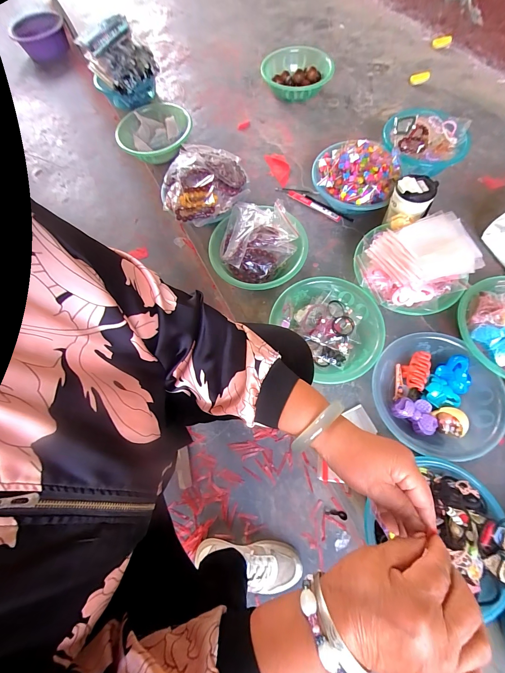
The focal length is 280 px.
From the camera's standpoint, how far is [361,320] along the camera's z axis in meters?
0.640

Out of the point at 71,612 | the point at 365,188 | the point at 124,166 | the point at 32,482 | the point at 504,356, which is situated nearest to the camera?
the point at 32,482

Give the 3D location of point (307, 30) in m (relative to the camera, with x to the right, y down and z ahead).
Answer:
(0.241, -1.332, 1.216)

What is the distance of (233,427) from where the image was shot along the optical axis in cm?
78.5

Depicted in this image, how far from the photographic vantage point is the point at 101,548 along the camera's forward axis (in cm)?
21.0

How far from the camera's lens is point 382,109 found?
0.949 meters

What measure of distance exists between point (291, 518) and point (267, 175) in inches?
38.40

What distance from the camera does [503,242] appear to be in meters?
0.680

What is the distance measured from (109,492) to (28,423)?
91 millimetres

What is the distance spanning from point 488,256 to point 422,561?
75.9cm

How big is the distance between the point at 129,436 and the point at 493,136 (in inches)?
50.28

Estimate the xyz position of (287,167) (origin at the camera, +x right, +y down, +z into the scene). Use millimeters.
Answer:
(109, -522, 862)

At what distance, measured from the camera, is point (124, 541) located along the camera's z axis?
0.741 feet

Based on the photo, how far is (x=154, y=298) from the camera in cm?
28.5

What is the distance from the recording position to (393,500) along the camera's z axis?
253 millimetres

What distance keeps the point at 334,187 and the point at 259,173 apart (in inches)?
11.25

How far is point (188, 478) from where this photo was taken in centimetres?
72.0

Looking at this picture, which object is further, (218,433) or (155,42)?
(155,42)

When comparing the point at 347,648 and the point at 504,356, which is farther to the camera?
the point at 504,356

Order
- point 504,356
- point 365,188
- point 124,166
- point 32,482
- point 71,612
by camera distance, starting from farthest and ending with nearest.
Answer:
1. point 124,166
2. point 365,188
3. point 504,356
4. point 71,612
5. point 32,482

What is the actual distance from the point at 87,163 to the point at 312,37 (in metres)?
1.124

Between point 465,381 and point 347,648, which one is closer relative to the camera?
point 347,648

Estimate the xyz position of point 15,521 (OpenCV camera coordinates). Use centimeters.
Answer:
(-15.2, 11.9, 17.9)
